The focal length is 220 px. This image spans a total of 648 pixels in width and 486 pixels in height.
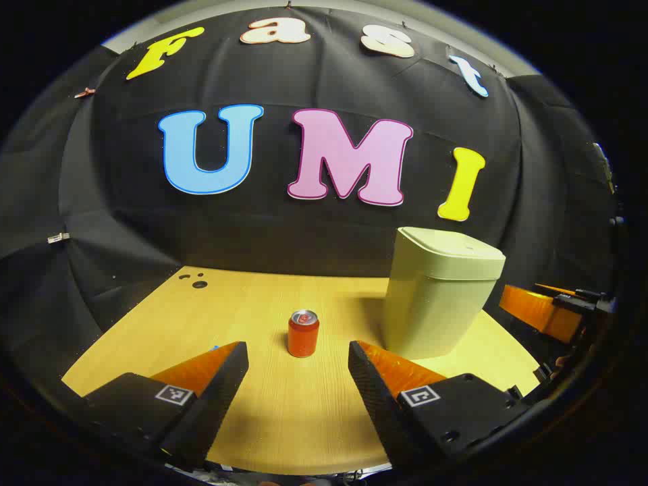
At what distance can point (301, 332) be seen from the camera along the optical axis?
37.0cm

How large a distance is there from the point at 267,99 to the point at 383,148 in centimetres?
37.4

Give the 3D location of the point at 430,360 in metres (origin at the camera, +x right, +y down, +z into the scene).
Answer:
(0.256, 0.297, 0.380)

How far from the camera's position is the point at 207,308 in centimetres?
50.8

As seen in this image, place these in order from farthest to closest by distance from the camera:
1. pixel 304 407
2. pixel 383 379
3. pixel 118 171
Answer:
pixel 118 171
pixel 304 407
pixel 383 379

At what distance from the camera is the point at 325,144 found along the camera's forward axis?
0.554 m

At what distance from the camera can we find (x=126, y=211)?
552 mm

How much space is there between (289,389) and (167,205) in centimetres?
71.2

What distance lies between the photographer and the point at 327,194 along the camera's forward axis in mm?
625

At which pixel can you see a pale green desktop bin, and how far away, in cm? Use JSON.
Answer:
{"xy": [437, 304], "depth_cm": 31.3}

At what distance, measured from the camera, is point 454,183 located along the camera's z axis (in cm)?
60.6

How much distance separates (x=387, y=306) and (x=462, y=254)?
0.887ft

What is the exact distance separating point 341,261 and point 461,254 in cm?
48.4

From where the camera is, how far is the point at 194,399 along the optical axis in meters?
0.059

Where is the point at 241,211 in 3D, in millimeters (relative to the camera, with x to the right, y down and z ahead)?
(-254, -114, 633)

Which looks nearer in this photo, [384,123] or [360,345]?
[360,345]

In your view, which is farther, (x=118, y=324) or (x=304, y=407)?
(x=118, y=324)

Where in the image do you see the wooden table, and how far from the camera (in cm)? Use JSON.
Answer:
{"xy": [281, 412], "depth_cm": 24.6}

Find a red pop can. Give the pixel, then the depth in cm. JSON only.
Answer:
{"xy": [303, 335], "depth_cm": 37.3}

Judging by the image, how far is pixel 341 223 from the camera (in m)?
0.669
